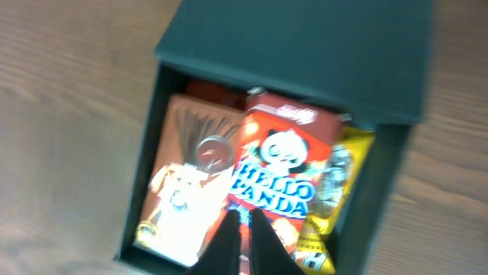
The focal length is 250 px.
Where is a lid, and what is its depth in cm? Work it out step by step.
Pixel: (336, 52)
Edges: (162, 61), (426, 61)
Span in the image = 426 - 162 = 264 px
True span ≈ 20.0 cm
Depth = focal length · true span / span in the image = 250 · 20.0 / 264 = 18.9 cm
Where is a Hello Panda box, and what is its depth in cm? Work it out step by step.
Pixel: (290, 133)
Edges: (231, 176), (311, 199)
Span in the image = √((311 - 231)² + (199 - 176)²) = 83 px
True span ≈ 6.0 cm
Depth = focal length · true span / span in the image = 250 · 6.0 / 83 = 18.1 cm
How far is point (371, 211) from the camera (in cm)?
20.0
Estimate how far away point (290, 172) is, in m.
0.178
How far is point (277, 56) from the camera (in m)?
0.186
